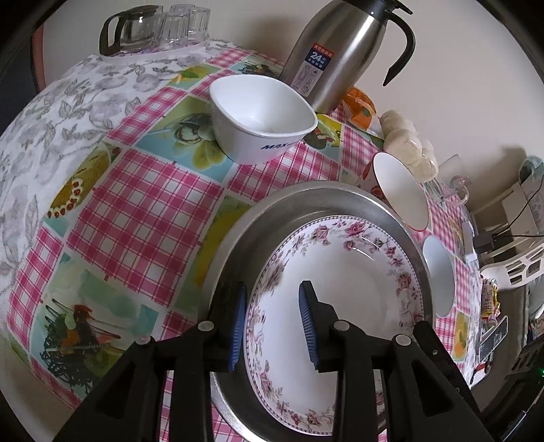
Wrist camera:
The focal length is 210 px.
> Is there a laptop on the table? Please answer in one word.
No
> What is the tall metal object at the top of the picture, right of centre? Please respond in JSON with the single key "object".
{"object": "thermos flask"}
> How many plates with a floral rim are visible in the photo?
There is one plate with a floral rim.
> From the camera, how far is the round steel tray @ x=272, y=217? Report lengths in inches. Reply in plain English.
Along the camera's viewing axis, the round steel tray @ x=272, y=217 is 5.6 in out.
